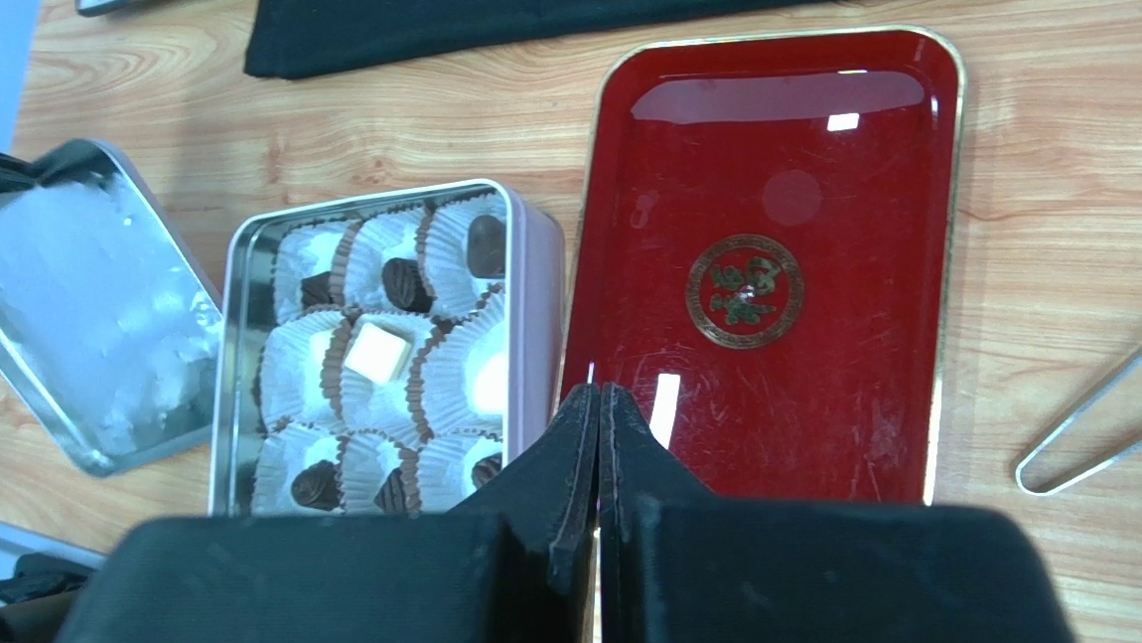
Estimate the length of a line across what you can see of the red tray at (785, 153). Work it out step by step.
Real size: about 16.7 cm
Opposite edges: (580, 240), (943, 274)
Size in pixels = sqrt((943 - 580)^2 + (274 - 240)^2) = 365 px
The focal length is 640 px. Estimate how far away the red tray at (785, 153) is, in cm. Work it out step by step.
Depth = focal length * real size / size in pixels = 640 * 16.7 / 365 = 29.3 cm
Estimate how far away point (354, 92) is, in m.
0.419
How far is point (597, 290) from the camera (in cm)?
33.1
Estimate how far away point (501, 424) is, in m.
0.317
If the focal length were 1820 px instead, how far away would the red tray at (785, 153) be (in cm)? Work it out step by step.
Depth = focal length * real size / size in pixels = 1820 * 16.7 / 365 = 83.3 cm
